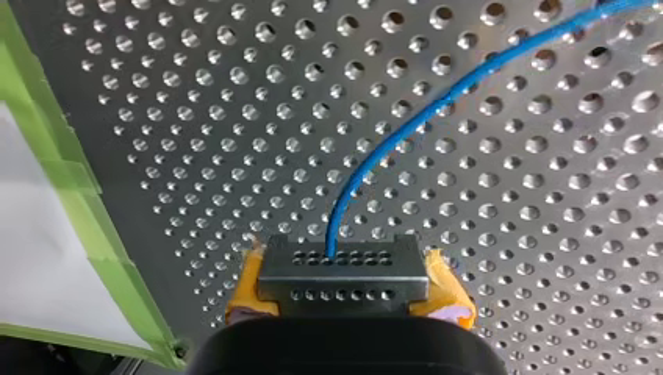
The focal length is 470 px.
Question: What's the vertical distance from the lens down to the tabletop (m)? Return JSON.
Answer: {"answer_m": 0.20}

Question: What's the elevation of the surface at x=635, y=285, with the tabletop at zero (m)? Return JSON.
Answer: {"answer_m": 0.00}

